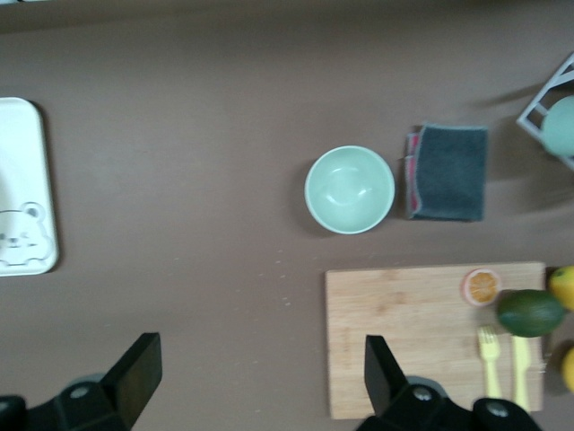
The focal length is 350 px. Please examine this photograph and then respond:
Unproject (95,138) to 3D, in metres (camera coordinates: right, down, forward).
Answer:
(-0.295, -0.119, 0.524)

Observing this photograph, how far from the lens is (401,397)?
0.341 feet

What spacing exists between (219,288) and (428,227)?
33.6 cm

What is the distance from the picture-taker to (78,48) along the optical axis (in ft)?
1.68

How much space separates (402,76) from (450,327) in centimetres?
38.5

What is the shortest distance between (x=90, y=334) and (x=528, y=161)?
2.407 feet

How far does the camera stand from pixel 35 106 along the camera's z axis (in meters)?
0.52

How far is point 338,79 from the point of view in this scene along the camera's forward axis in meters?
0.51

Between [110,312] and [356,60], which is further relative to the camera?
[110,312]

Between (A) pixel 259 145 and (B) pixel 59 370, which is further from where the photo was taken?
(B) pixel 59 370

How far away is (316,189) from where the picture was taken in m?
0.50

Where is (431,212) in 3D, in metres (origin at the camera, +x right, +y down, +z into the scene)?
(0.203, -0.007, 0.492)

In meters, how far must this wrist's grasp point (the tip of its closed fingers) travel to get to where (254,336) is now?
0.41

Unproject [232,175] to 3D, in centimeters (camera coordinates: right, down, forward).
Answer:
(-8.6, -6.3, 52.7)

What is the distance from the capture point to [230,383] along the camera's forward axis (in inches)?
21.90

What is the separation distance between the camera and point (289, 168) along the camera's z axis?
52.5 cm

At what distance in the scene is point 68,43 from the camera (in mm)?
512

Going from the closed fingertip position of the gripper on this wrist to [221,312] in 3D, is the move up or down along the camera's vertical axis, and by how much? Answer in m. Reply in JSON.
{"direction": "down", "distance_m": 0.091}

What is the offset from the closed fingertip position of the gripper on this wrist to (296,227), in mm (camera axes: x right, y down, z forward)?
(22, -44, 369)

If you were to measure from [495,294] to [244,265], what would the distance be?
38.3 cm

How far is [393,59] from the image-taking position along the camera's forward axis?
508 mm

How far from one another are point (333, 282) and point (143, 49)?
0.45 m

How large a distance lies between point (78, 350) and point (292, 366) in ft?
1.14

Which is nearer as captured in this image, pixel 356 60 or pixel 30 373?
pixel 356 60

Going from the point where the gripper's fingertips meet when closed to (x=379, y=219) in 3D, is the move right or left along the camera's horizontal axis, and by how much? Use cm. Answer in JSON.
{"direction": "right", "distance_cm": 13.4}
